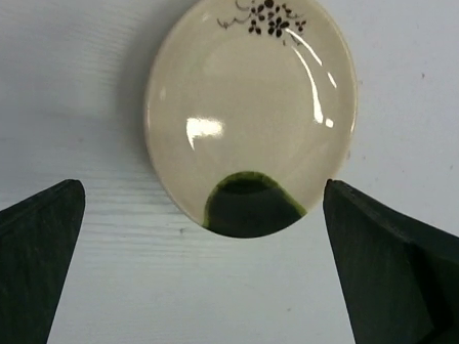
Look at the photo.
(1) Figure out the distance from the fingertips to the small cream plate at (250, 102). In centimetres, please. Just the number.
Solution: 11.7
